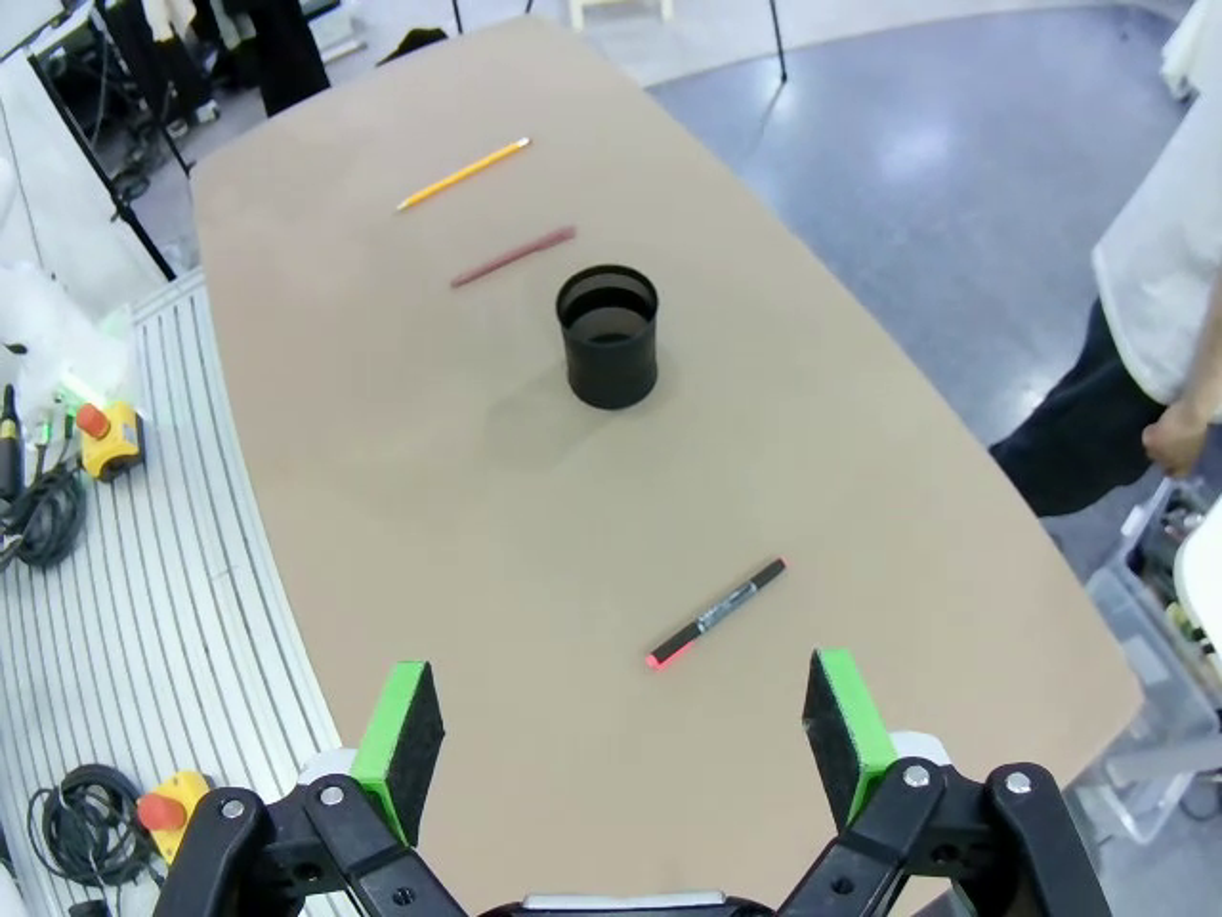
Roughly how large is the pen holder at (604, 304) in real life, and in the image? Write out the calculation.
Physical size ≈ 12.1 cm
Edges: (608, 266), (608, 407)
Size in the image = 407 - 266 = 141 px
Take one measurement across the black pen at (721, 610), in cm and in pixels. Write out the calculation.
Physical size ≈ 13.3 cm
Edges: (649, 665), (785, 563)
Size in the image = √((785 - 649)² + (665 - 563)²) = 170 px
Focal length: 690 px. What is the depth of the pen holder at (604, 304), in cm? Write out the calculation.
Distance = focal length × physical size / size in the image = 690 × 12.1 / 141 = 59.2 cm
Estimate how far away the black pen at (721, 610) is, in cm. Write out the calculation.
Distance = focal length × physical size / size in the image = 690 × 13.3 / 170 = 54.0 cm
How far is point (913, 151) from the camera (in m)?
2.112
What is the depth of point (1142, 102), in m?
2.337
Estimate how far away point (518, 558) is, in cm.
55.5
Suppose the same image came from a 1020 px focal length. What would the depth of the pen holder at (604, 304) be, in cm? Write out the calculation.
Distance = focal length × physical size / size in the image = 1020 × 12.1 / 141 = 87.5 cm
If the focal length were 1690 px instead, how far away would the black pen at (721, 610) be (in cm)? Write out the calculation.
Distance = focal length × physical size / size in the image = 1690 × 13.3 / 170 = 132.2 cm
